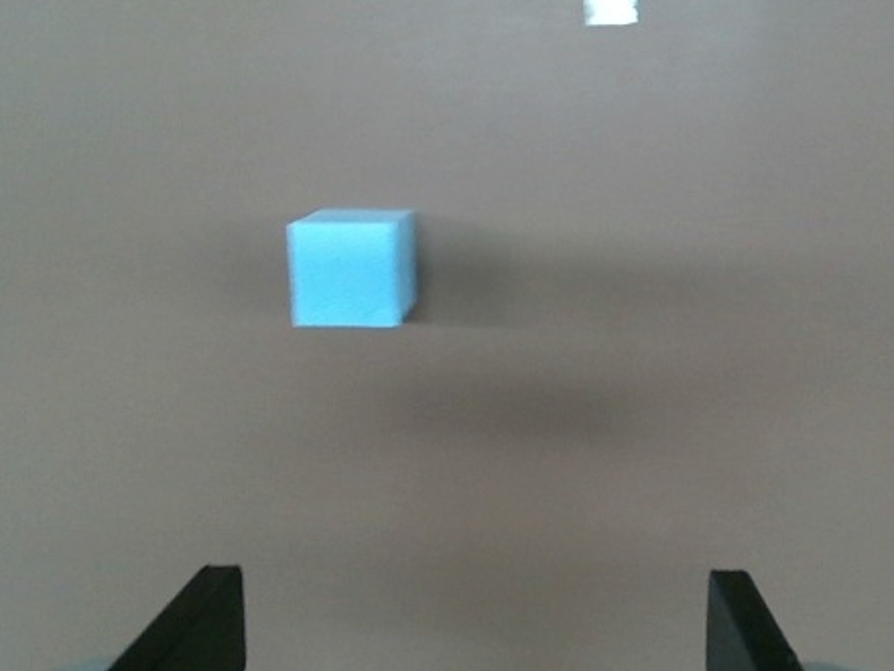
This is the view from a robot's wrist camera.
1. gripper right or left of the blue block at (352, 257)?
right
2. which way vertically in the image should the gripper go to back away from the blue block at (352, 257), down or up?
down
